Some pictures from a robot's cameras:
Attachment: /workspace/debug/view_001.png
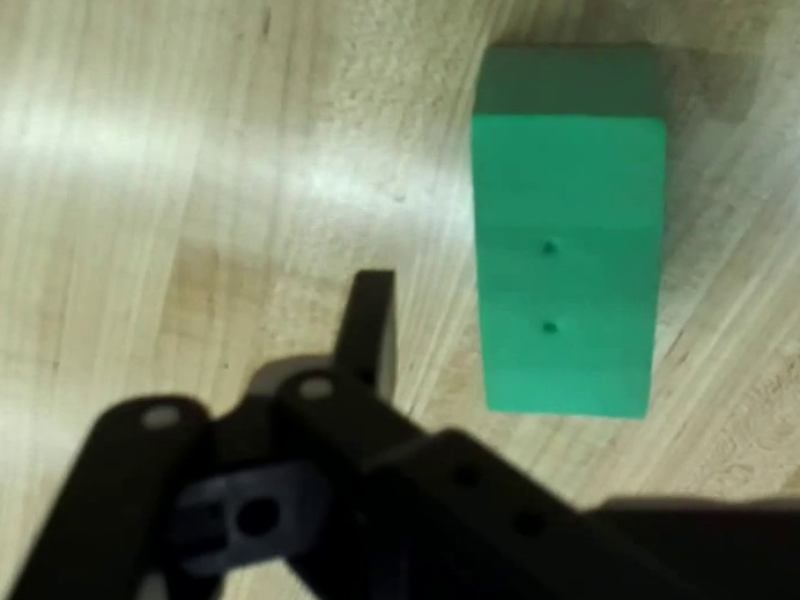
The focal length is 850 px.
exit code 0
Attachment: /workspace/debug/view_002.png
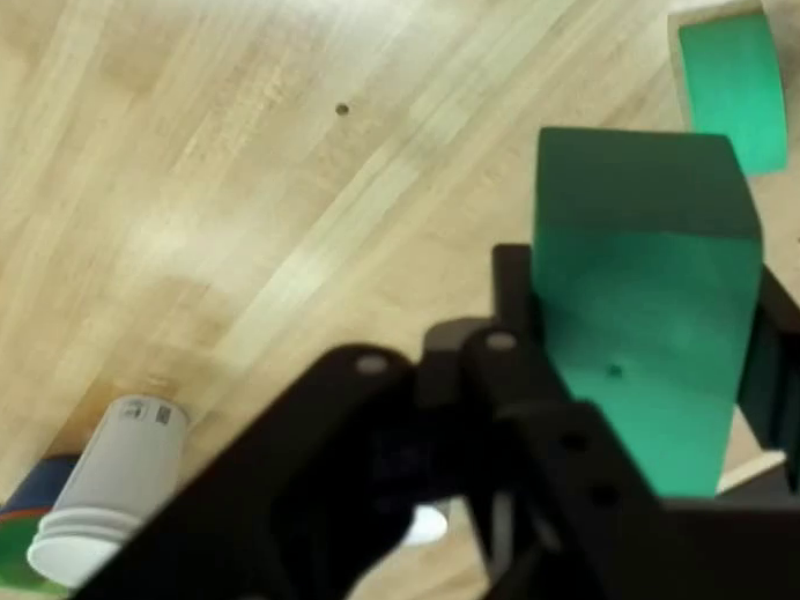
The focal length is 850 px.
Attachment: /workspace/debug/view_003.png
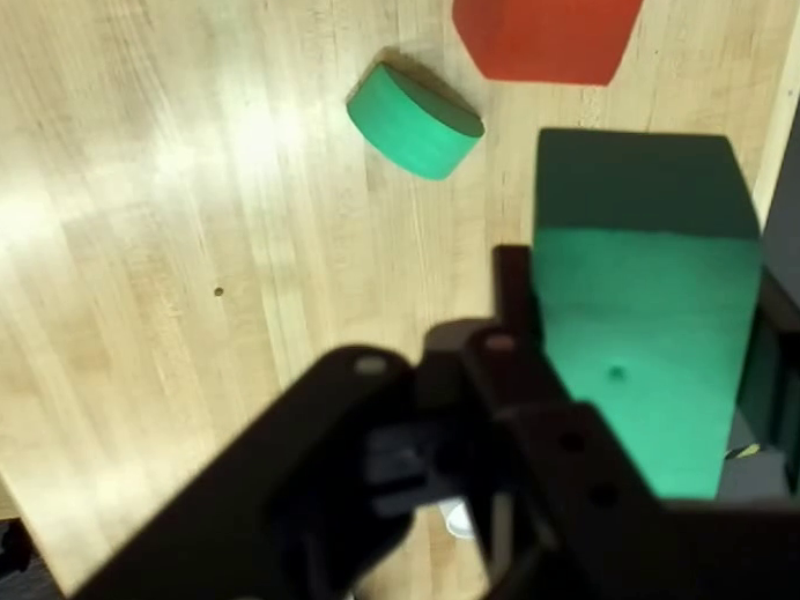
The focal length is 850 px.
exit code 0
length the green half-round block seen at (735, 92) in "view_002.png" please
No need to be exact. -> It's 74 millimeters long.
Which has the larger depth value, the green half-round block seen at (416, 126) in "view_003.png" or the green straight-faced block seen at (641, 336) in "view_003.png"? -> It's the green half-round block.
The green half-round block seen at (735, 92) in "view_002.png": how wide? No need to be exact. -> Maybe 39 millimeters.
